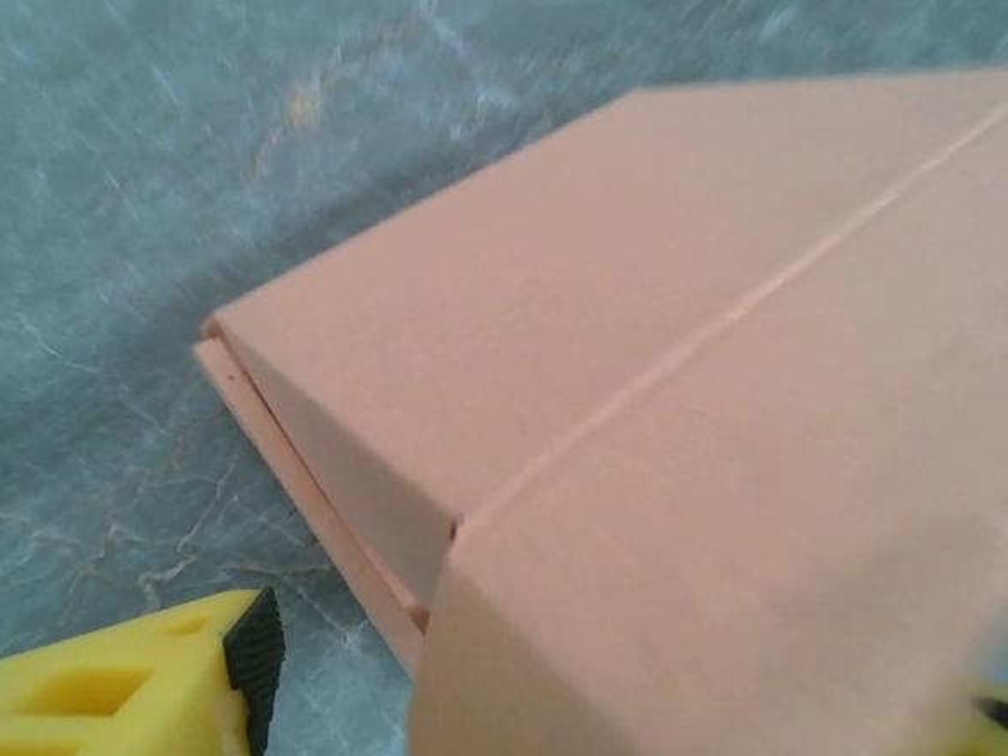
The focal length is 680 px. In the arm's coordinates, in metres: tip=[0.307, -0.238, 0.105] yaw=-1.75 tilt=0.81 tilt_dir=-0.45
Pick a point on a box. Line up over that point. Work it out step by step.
Box: at (640, 414)
Spot straight below the gripper: (459, 623)
Offset right in the picture ≈ 0.016 m
Offset up in the picture ≈ 0.024 m
Picture right, in the arm's axes = (cos(yaw), sin(yaw)) = (cos(-1.75), sin(-1.75)) = (-0.178, -0.984)
Picture up, in the arm's axes = (-sin(yaw), cos(yaw)) = (0.984, -0.178)
Move = offset right × picture right + offset up × picture up = 0.016 × (-0.178, -0.984) + 0.024 × (0.984, -0.178) = (0.021, -0.020) m
Target = tip + move = (0.307, -0.238) + (0.021, -0.020) = (0.328, -0.258) m
Length of the move = √(0.021² + (-0.020)²) = 0.029 m
Lined up already (within 0.02 m)? 0.029 ≥ 0.02, so no
